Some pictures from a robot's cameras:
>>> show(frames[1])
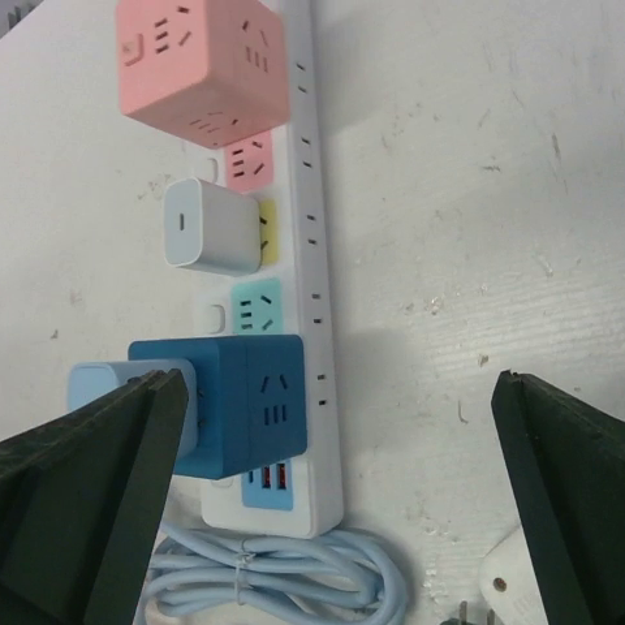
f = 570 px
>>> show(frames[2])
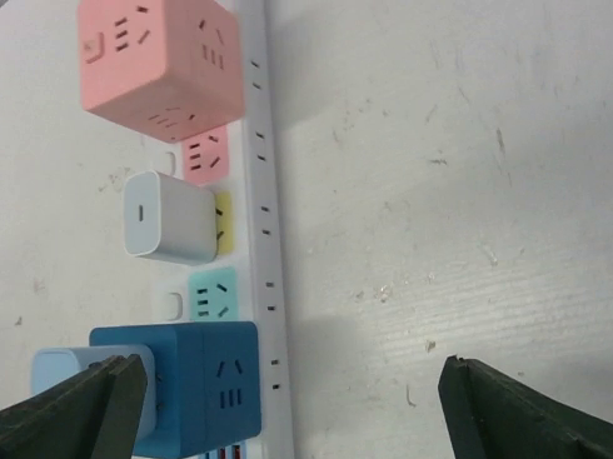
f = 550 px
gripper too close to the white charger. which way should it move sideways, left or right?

right

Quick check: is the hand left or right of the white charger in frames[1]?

right

